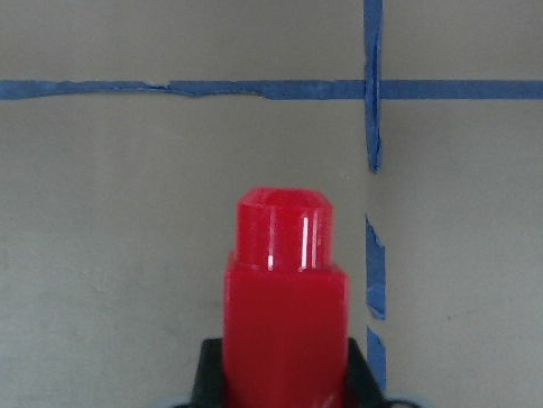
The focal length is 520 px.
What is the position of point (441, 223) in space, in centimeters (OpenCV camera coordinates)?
(8.8, 1.0, 27.8)

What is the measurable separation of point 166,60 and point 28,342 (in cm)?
16.2

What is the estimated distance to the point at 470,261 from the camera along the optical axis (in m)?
0.281

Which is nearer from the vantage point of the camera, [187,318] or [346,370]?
[346,370]

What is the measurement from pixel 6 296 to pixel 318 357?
0.648 ft

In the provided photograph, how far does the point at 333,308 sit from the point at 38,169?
189mm

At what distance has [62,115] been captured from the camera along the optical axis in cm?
25.7

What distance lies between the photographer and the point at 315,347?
0.131 metres

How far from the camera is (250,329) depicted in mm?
131

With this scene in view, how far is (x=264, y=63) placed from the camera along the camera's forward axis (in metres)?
0.263

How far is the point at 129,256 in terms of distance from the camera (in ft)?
0.871

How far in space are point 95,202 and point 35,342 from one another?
0.079m

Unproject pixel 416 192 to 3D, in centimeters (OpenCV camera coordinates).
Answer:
(7.5, -0.6, 27.5)

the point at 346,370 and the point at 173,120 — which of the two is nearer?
the point at 346,370

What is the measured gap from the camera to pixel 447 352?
0.283 m

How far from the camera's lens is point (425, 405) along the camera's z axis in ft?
0.929

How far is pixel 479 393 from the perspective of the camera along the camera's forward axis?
0.940 ft

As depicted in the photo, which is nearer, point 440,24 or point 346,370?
point 346,370

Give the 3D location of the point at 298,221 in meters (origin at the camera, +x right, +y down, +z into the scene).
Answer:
(0.007, 0.005, 0.135)

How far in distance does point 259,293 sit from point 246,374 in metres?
0.020

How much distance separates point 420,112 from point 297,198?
15.7 cm
